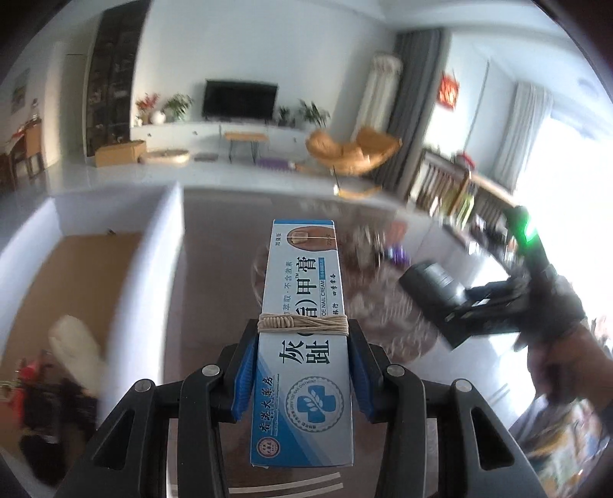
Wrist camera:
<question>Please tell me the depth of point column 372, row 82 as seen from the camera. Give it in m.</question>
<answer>2.153 metres</answer>
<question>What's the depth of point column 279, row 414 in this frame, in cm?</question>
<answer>8.4 centimetres</answer>
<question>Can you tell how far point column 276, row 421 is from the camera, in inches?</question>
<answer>3.2 inches</answer>
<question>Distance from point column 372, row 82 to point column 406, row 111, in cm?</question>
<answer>58.4 centimetres</answer>
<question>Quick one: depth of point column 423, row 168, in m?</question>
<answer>2.206 metres</answer>
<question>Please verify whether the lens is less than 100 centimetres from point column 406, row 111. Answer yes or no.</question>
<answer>no</answer>
